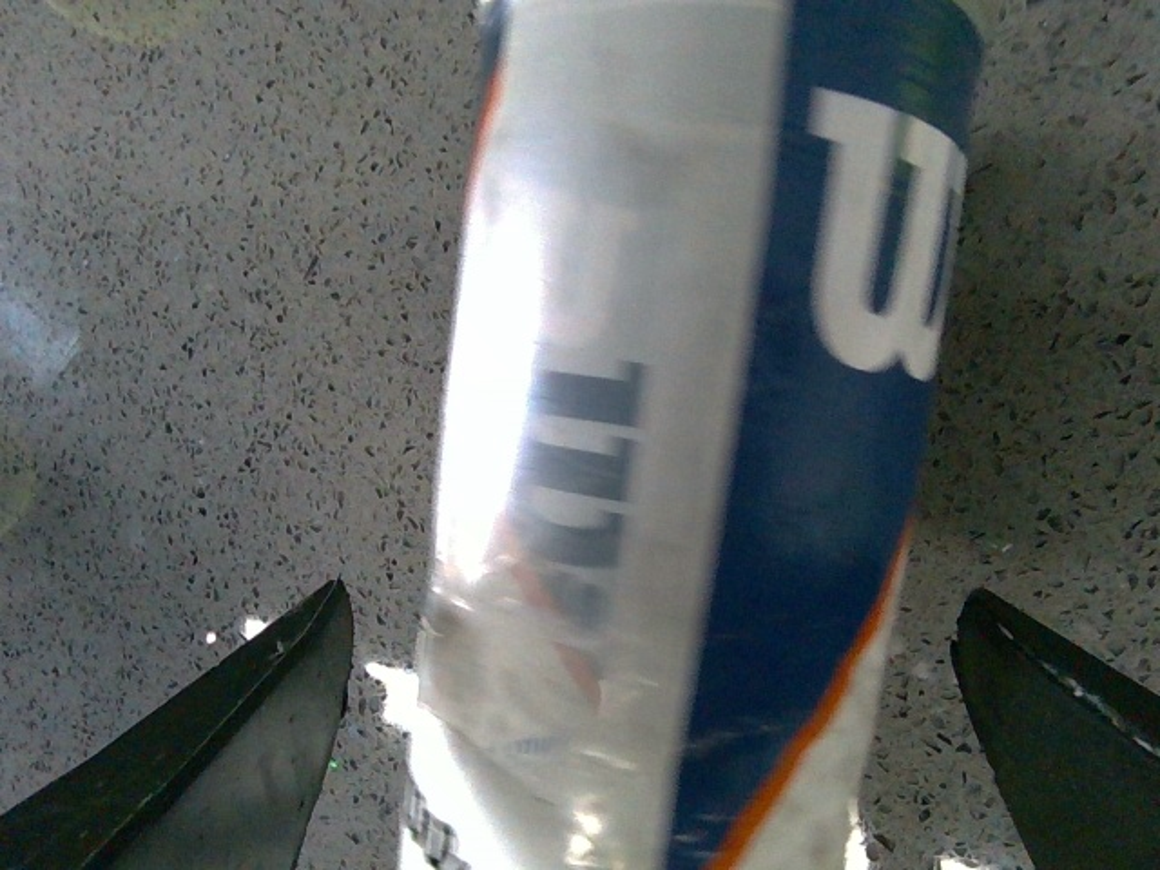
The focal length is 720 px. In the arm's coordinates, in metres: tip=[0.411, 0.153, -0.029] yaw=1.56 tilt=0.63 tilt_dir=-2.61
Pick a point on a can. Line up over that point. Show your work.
Can: pixel (707, 417)
Spot straight below the gripper: (637, 605)
Gap right in the image: about 0.014 m
Gap up in the image: about 0.025 m
Image right, in the arm's axes = (cos(yaw), sin(yaw)) = (cos(1.56), sin(1.56)) = (0.011, 1.000)
Image up, in the arm's axes = (-sin(yaw), cos(yaw)) = (-1.000, 0.011)
Move = gap right * image right + gap up * image up = 0.014 * (0.011, 1.000) + 0.025 * (-1.000, 0.011) = (-0.025, 0.014) m
New position = tip + move = (0.411, 0.153) + (-0.025, 0.014) = (0.386, 0.167) m
Distance to move = sqrt((-0.025)^2 + 0.014^2) = 0.029 m
Lined up before moving (within 0.02 m)? 0.029 >= 0.02, so no
